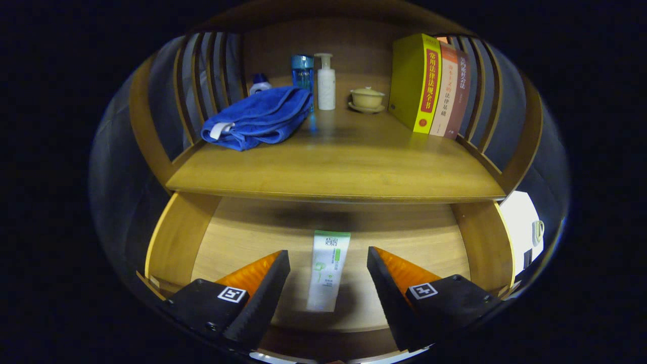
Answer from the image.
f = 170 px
Prompt: From where this photo was taken, how far away is the surface at [264, 230], in cm?
Response: 27.0 cm

Prompt: What's the depth of the white-and-green tube seen at [328, 268] in this frame, in cm?
Response: 21.6 cm

Prompt: I'd like to know which is nearer the camera: the folded blue towel seen at [260, 117] or the open wooden drawer seen at [237, 237].
Response: The folded blue towel

